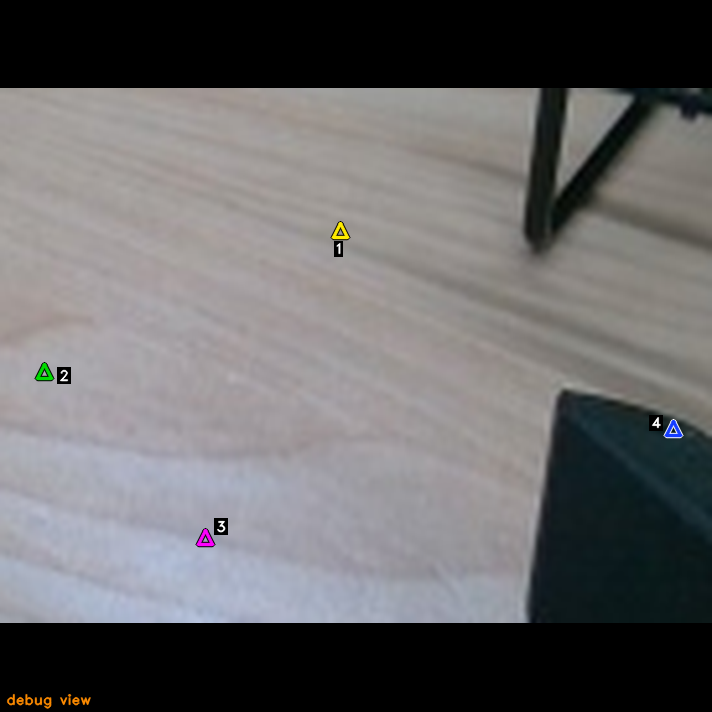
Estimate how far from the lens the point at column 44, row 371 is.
About 18.0 cm
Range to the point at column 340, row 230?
About 20.3 cm
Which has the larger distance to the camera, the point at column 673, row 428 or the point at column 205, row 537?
The point at column 205, row 537
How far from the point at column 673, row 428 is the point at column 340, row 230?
About 11.0 cm
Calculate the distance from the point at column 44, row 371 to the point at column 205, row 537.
About 4.3 cm
